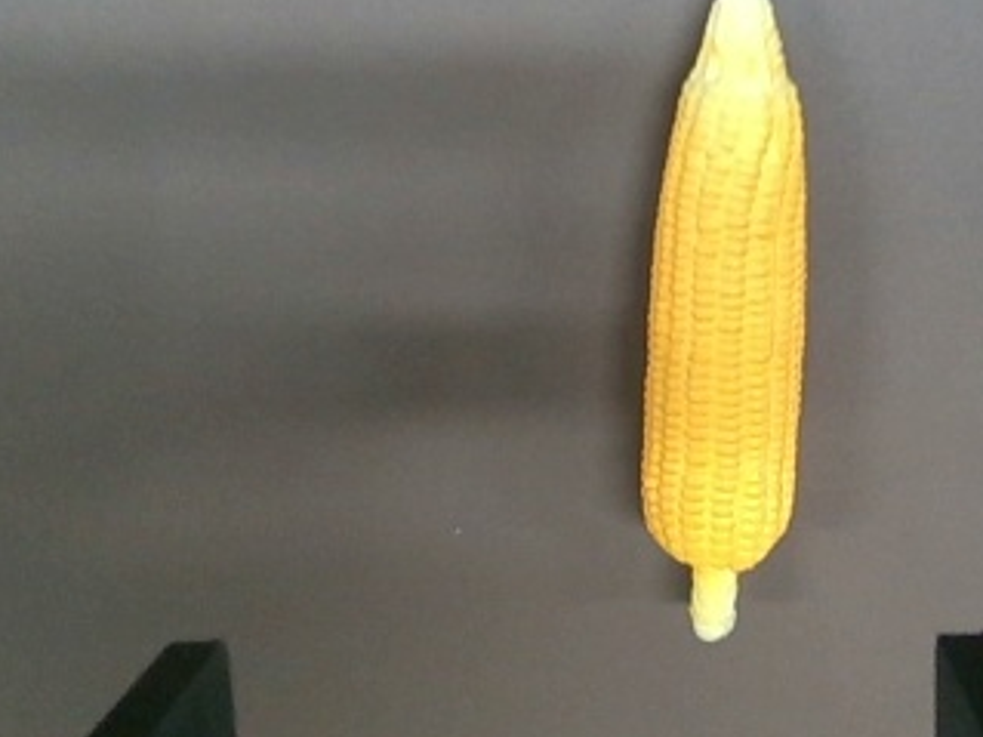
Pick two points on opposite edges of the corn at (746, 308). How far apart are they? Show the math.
Physical span ≈ 4.4 cm
Edge pixels: (652, 304), (803, 311)
Span in the image = √((803 - 652)² + (311 - 304)²) = 151 px
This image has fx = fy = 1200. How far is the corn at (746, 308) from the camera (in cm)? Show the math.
Depth = focal length · physical span / span in the image = 1200 · 4.4 / 151 = 35.0 cm
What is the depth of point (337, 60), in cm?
36.4
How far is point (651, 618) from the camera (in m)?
0.404
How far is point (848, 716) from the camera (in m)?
0.411
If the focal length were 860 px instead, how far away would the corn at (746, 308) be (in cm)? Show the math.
Depth = focal length · physical span / span in the image = 860 · 4.4 / 151 = 25.1 cm
